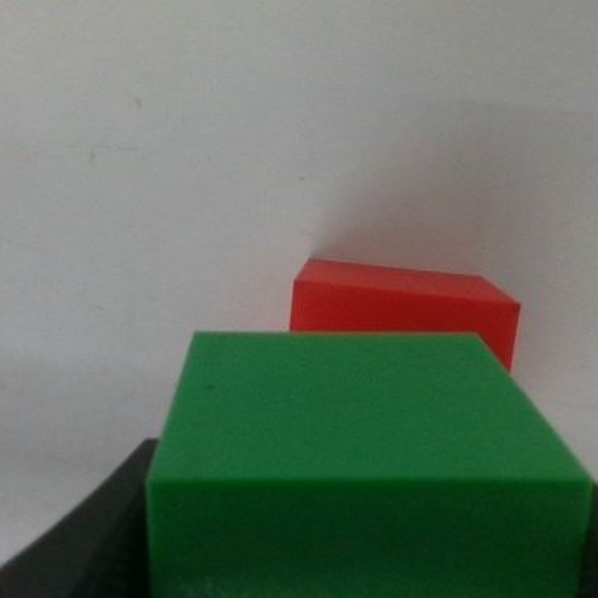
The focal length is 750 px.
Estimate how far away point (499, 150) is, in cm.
20.7
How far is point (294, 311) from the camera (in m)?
0.170
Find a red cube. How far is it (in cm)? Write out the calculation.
Pixel: (404, 311)
Opposite edges: (292, 287), (516, 326)
Size in the image = √((516 − 292)² + (326 − 287)²) = 227 px
Physical size ≈ 5.1 cm
Depth = focal length × physical size ÷ size in the image = 750 × 5.1 ÷ 227 = 16.9 cm
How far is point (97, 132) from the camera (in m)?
0.211
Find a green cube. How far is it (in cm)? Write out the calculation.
Pixel: (366, 457)
Opposite edges: (150, 465), (580, 465)
Size in the image = 580 − 150 = 430 px
Physical size ≈ 5.7 cm
Depth = focal length × physical size ÷ size in the image = 750 × 5.7 ÷ 430 = 9.9 cm
